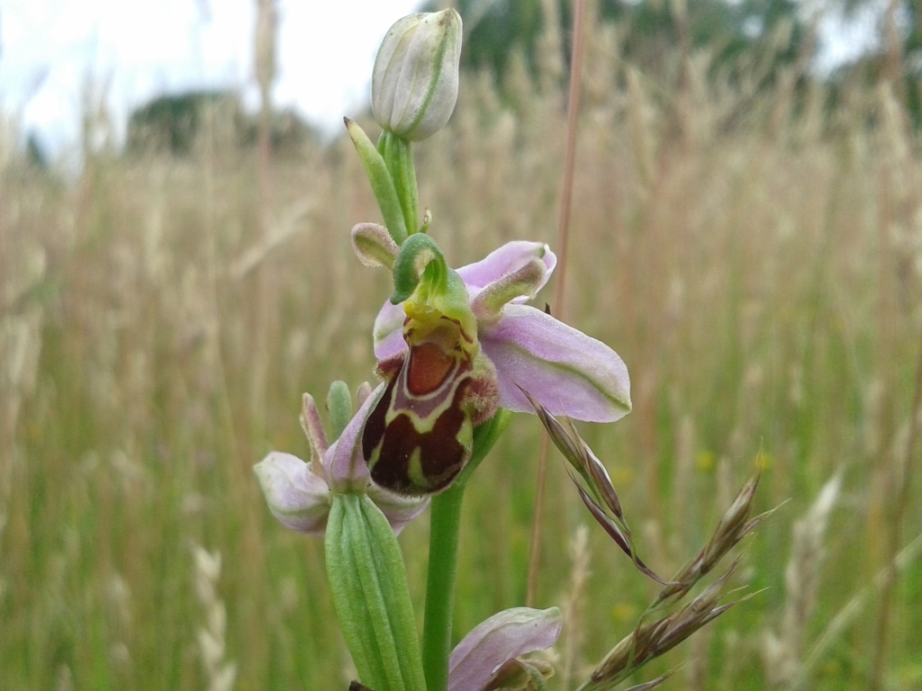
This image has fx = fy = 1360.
Depth estimate for the labellum, please. Use millimeters. Number only. 95
In the real world, how long is the labellum? Use millimeters. Number only. 13
The orchid flower @ column 471, row 356 is how far from the camera? Use millimeters. Number only. 99
What depth would a depth sensor at the camera report for the green leaf sheath @ column 378, row 183? Use millimeters. Number only. 99
